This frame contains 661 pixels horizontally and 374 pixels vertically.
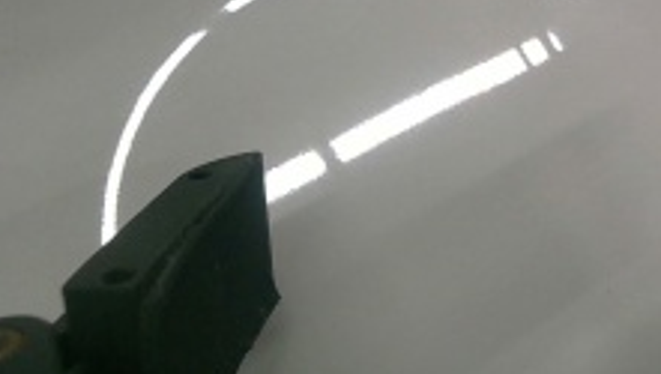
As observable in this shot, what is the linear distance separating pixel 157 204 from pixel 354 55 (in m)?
0.067

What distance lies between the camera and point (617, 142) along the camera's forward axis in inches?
5.27

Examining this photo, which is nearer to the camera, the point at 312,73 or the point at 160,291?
the point at 160,291

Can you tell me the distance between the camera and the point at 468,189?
13.1 centimetres

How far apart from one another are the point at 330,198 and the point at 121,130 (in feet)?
0.138

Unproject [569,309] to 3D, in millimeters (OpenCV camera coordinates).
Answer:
(48, 25, 125)

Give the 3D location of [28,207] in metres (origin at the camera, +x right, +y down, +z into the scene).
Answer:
(-0.052, 0.003, 0.124)

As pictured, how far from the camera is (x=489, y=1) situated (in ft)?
0.459

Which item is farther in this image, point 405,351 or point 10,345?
point 405,351

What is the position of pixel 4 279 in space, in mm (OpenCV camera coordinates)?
(-54, 15, 121)

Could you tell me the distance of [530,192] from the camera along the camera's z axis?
0.131 m

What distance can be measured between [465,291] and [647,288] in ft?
0.127

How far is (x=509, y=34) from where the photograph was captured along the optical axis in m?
0.139

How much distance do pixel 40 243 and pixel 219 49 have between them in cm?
4.9

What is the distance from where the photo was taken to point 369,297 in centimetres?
12.6

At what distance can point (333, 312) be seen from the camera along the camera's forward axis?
0.125 metres

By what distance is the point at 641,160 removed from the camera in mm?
133

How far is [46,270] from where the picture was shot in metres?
0.124

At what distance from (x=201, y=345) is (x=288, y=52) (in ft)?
0.249

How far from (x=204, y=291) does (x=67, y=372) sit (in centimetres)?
1.6

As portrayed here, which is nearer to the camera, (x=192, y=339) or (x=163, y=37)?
(x=192, y=339)
